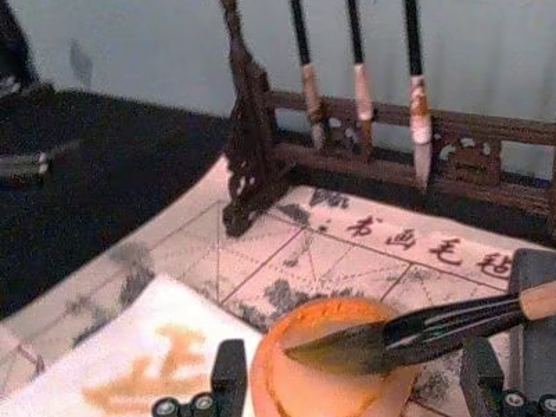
Query: Camera distance of the surface at column 280, row 299?
[a] 228 mm
[b] 654 mm
[c] 386 mm
Result: c
Query: Camera distance of the surface at column 104, row 288?
[a] 933 mm
[b] 4161 mm
[c] 441 mm
[d] 1970 mm
Result: c
Query: Camera distance of the translucent orange-amber round inkstone seen at column 322, row 398?
[a] 138 mm
[b] 293 mm
Result: b
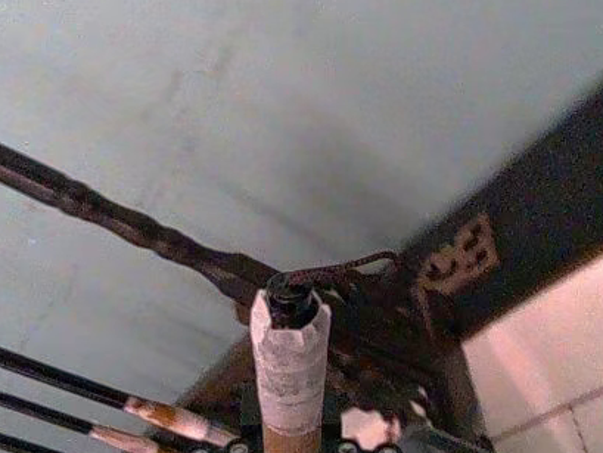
Query: Camera distance of the white-capped handle seen at column 291, row 368?
[a] 263 mm
[b] 177 mm
[c] 80 mm
[d] 119 mm
Result: d
Query: Camera distance of the surface at column 142, row 130?
[a] 328 mm
[b] 180 mm
[c] 54 mm
[d] 98 mm
Result: a
Query: Camera distance of the surface at column 19, row 46?
[a] 626 mm
[b] 290 mm
Result: b
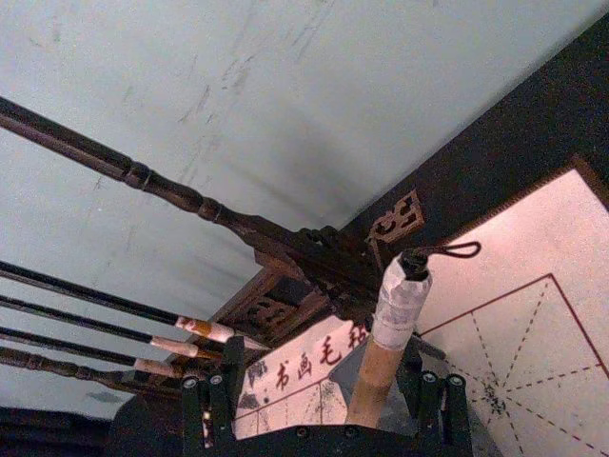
Query: Camera distance of the taped handle seen at column 383, row 333?
[a] 135 mm
[b] 223 mm
[c] 370 mm
Result: a
Query: Camera distance of the surface at column 206, row 167?
[a] 332 mm
[b] 169 mm
[c] 237 mm
Result: a
Query: Camera distance of the surface at column 463, row 89?
[a] 284 mm
[b] 466 mm
Result: a
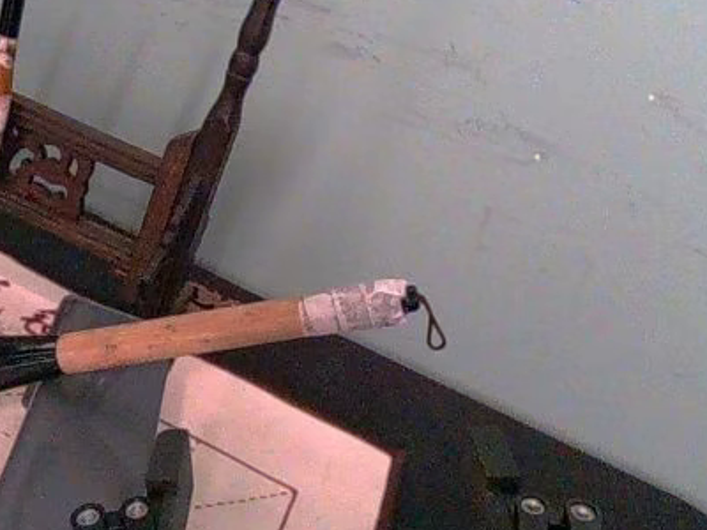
Query: Camera distance of the surface at column 615, row 239?
[a] 124 mm
[b] 403 mm
[c] 223 mm
Result: b
Query: Camera distance of the surface at column 331, row 311?
[a] 26 mm
[b] 214 mm
[c] 106 mm
[d] 53 mm
Result: b
Query: Camera distance of the brush seen at column 181, row 333?
[a] 469 mm
[b] 2180 mm
[c] 1011 mm
[d] 217 mm
Result: d
